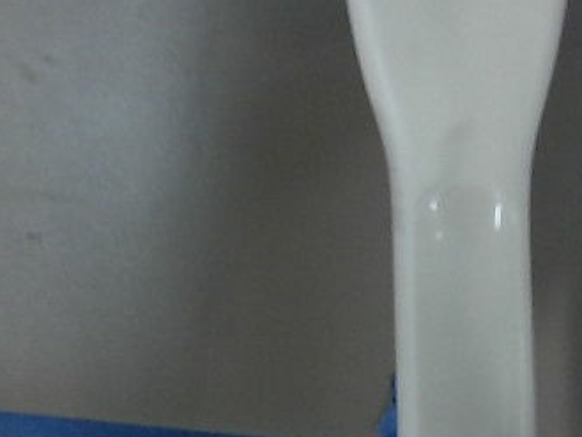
> camera to the surface at (172, 222) longer than camera to the surface at (372, 27)? Reply YES or NO.
YES.
> Is it more than 400 millimetres from the camera to the surface at (112, 57)? Reply YES or NO.
NO.
> What's the camera's distance to the surface at (68, 204)?
About 231 millimetres.
> Please report the distance between the lens and the surface at (158, 151).
About 223 millimetres.
> Give me the range from the camera to the surface at (163, 361).
About 237 millimetres.
> Taking depth into account, what's the distance between the surface at (158, 151) and the surface at (172, 222)?
About 19 millimetres.
